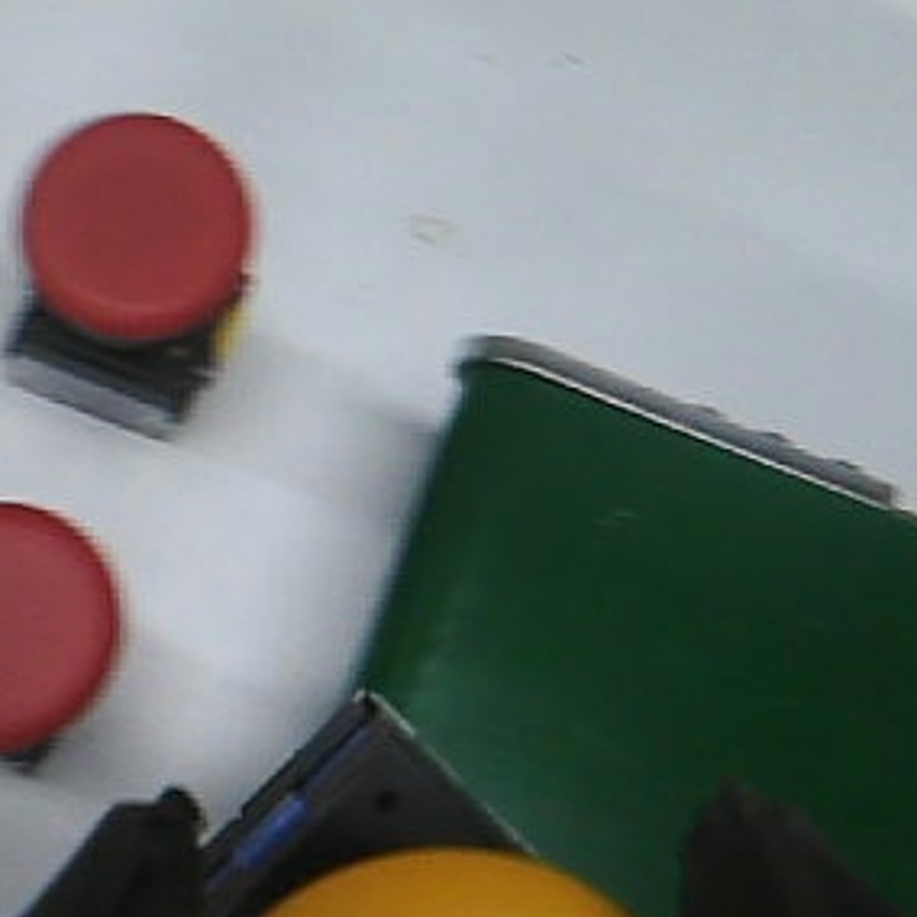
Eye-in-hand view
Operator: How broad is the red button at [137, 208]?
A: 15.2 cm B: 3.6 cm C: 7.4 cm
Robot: B
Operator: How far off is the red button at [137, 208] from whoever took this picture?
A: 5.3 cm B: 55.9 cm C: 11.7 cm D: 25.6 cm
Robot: D
